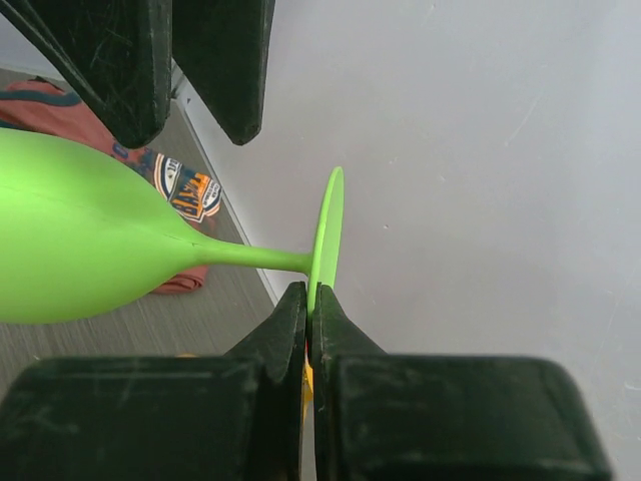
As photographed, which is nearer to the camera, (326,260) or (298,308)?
(298,308)

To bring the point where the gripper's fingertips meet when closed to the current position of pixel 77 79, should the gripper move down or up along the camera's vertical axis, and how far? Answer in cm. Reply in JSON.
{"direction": "up", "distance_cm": 5.9}

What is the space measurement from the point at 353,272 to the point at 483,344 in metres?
0.20

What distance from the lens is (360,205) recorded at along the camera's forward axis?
566 millimetres

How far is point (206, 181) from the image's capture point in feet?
2.19

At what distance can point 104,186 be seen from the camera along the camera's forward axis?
0.466 feet

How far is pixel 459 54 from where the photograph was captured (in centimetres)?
46.2

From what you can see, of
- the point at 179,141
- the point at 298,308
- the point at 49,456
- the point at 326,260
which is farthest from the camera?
the point at 179,141

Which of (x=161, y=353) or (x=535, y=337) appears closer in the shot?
(x=535, y=337)

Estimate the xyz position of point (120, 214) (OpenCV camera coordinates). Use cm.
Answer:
(-7.0, -1.1, 14.0)

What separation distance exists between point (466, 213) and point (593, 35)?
0.698ft

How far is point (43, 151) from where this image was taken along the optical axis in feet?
0.46

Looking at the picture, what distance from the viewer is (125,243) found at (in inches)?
5.53

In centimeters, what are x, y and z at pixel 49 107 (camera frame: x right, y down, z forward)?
(-33.6, -17.4, 49.3)

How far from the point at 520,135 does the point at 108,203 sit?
1.420 feet

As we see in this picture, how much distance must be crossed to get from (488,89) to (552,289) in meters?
0.23

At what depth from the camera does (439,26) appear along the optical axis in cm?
47.2

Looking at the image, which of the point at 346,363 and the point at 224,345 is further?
the point at 224,345

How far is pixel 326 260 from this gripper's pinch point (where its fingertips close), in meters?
0.01

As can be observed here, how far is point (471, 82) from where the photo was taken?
0.46 meters

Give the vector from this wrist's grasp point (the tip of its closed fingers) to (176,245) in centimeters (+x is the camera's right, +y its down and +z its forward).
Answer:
(-5.1, -1.8, 0.0)

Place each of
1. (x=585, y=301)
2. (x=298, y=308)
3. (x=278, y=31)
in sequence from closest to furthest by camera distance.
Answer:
(x=298, y=308) → (x=585, y=301) → (x=278, y=31)

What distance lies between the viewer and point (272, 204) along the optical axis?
670mm

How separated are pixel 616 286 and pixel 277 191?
0.47 m

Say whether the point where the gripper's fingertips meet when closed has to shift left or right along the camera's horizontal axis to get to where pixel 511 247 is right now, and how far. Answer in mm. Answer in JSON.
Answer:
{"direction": "right", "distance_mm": 227}

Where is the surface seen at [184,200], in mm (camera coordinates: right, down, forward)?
(-206, -70, 620)

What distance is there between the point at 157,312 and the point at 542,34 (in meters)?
0.55
